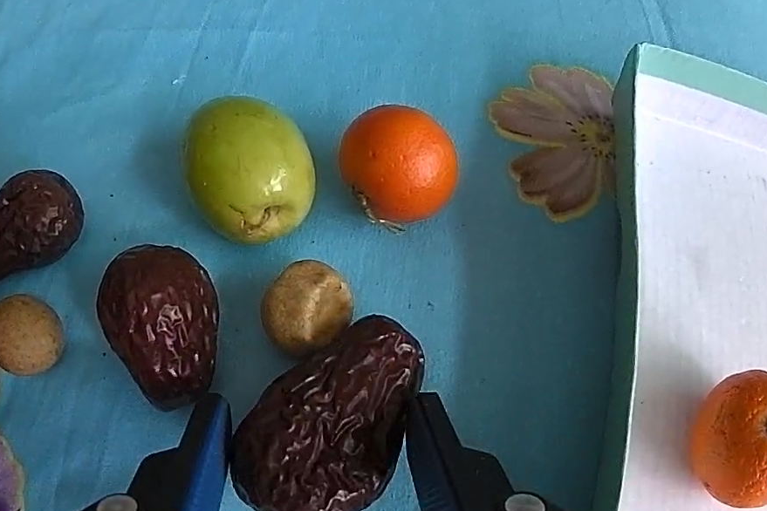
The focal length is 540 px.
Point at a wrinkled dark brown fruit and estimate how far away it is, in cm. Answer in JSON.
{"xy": [325, 420], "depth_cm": 11.5}
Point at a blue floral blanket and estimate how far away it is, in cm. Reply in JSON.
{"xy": [360, 3], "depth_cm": 21.0}
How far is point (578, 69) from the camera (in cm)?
18.4
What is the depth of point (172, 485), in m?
0.09
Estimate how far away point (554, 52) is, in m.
0.19
